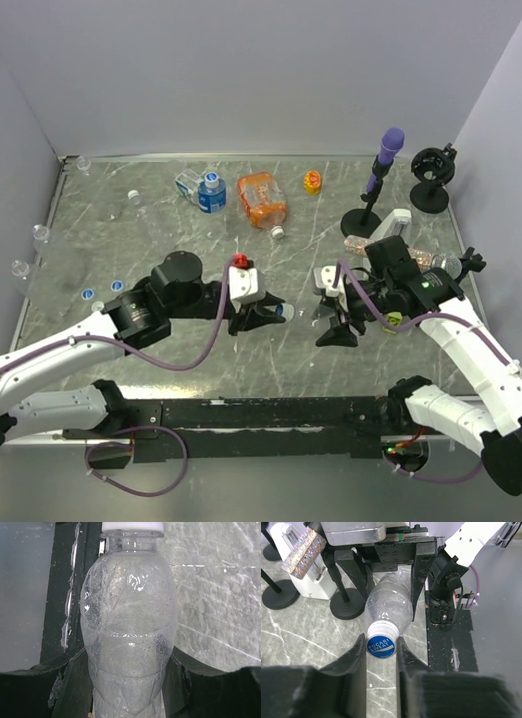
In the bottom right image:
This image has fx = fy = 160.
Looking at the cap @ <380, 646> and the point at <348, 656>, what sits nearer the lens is the point at <348, 656>.
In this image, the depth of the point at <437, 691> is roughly 3.1cm.
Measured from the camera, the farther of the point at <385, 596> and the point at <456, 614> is the point at <456, 614>.
